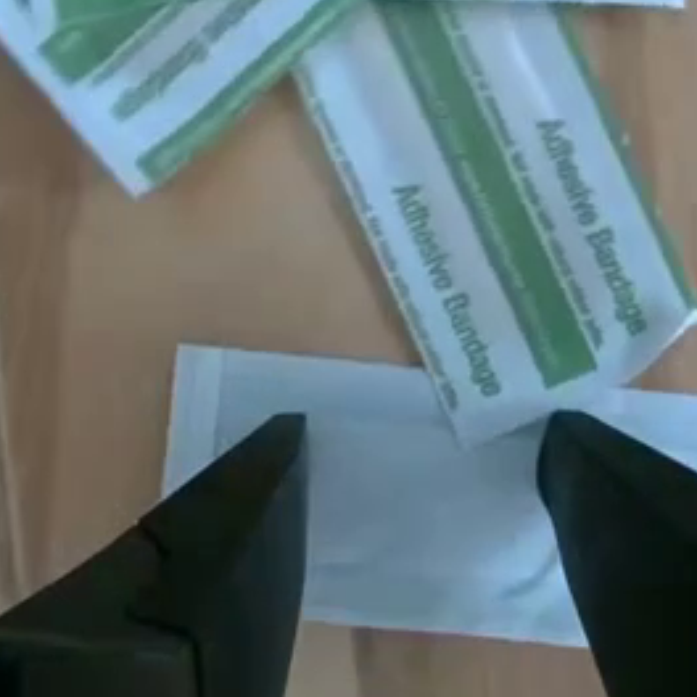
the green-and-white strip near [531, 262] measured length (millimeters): 53
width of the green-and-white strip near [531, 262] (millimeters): 33
